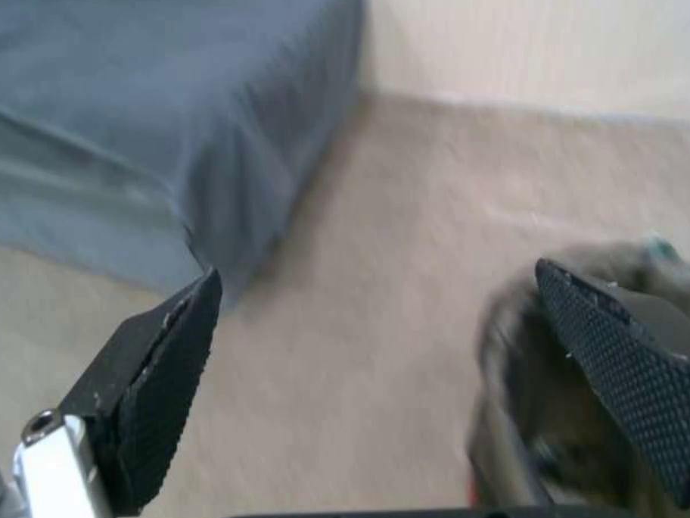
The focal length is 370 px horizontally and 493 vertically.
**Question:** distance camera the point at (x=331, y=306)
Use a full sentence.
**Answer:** The point at (x=331, y=306) lies at roughly 66.7 cm from the camera.

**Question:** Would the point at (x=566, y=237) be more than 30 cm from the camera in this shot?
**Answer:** Yes.

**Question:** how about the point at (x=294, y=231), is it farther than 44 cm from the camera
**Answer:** Yes.

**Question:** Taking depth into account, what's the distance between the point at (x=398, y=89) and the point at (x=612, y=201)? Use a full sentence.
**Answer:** A straight line from the point at (x=398, y=89) to the point at (x=612, y=201) would be 66.5 cm long.

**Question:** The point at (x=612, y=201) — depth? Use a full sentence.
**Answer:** The camera sees the point at (x=612, y=201) at a depth of 82.3 cm.

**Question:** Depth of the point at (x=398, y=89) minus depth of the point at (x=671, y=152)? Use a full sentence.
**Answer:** From the viewpoint, the point at (x=398, y=89) is farther than the point at (x=671, y=152) by approximately 28.1 cm.

